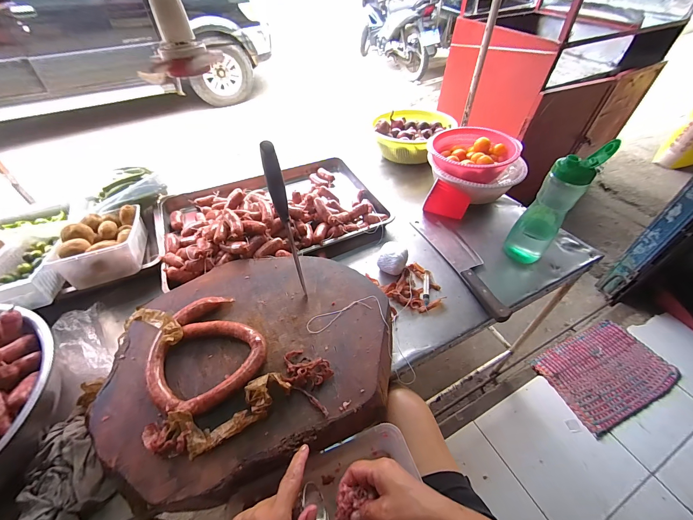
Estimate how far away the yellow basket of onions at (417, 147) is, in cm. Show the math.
Edges: (372, 124), (458, 124)
True span ~ 30.1 cm
Span in pixels = 458 - 372 = 86 px
Focal length ~ 300 px
Distance from the camera = focal length * true span / span in pixels = 300 * 30.1 / 86 = 105.0 cm
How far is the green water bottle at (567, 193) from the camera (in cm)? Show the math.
Edges: (615, 138), (524, 264)
True span ~ 34.4 cm
Span in pixels = sqrt((615 - 524)**2 + (264 - 138)**2) = 155 px
Distance from the camera = focal length * true span / span in pixels = 300 * 34.4 / 155 = 66.6 cm
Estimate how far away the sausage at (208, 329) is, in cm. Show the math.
Edges: (160, 410), (252, 327)
True span ~ 19.7 cm
Span in pixels = sqrt((252 - 160)**2 + (410 - 327)**2) = 124 px
Distance from the camera = focal length * true span / span in pixels = 300 * 19.7 / 124 = 47.7 cm
